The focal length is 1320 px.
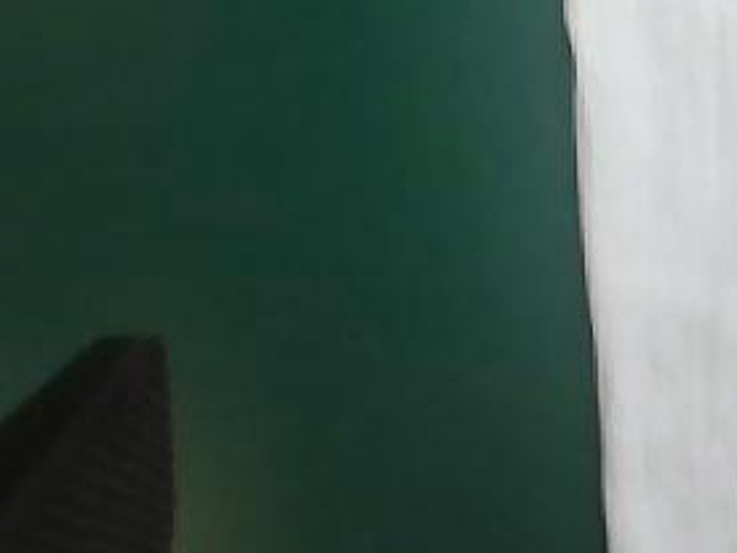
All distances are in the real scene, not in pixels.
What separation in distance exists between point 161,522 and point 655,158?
0.221 metres

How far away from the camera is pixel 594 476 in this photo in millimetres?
317

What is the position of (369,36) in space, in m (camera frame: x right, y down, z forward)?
(0.000, -0.062, 0.340)

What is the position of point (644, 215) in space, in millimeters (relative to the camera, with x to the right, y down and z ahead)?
(67, -15, 318)

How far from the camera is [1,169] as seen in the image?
1.180 feet

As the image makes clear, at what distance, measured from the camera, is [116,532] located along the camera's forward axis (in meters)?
0.108

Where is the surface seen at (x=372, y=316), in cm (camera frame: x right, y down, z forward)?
(0.1, 1.0, 33.3)

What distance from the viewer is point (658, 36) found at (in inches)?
12.68

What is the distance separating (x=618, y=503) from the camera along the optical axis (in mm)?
313

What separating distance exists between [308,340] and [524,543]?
7.1cm

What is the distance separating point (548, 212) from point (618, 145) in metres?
0.024

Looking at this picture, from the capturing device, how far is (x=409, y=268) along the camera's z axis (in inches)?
13.07

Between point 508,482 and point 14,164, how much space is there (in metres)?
0.154

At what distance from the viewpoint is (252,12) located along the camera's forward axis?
0.348 metres

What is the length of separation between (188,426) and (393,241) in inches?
2.67

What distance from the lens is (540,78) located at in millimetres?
329

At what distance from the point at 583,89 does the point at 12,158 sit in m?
0.153

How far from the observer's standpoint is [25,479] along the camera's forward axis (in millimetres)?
94
